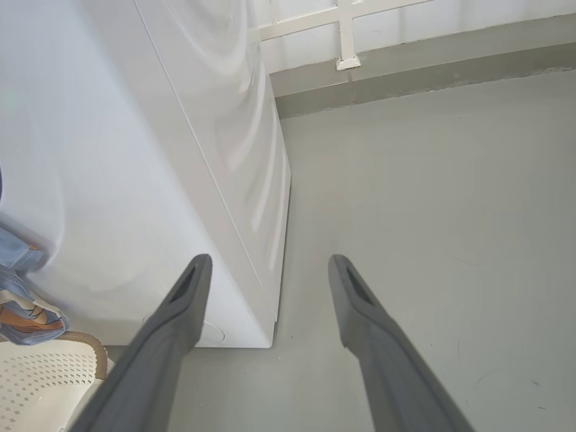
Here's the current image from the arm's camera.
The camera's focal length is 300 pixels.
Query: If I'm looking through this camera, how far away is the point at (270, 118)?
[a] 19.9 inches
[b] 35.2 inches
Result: a
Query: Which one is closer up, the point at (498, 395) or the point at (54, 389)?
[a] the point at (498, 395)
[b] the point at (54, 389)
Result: a
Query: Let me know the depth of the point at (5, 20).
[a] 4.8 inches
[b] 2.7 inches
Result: a
